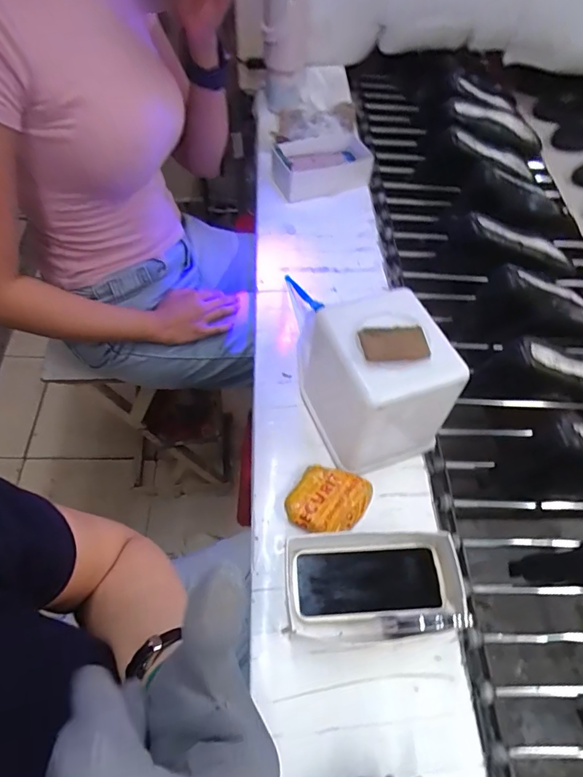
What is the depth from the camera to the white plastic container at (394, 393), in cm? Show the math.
Opposite edges: (353, 300), (407, 460)
Actual size across the view: about 21.3 cm
Size in the image = sqrt((407 - 353)^2 + (460 - 300)^2) = 169 px
Focal length: about 460 px
Distance from the camera = focal length * actual size / size in the image = 460 * 21.3 / 169 = 58.0 cm
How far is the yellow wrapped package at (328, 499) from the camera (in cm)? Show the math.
Opposite edges: (285, 498), (371, 498)
Actual size across the view: about 10.8 cm
Size in the image = 371 - 285 = 86 px
Distance from the camera = focal length * actual size / size in the image = 460 * 10.8 / 86 = 57.8 cm
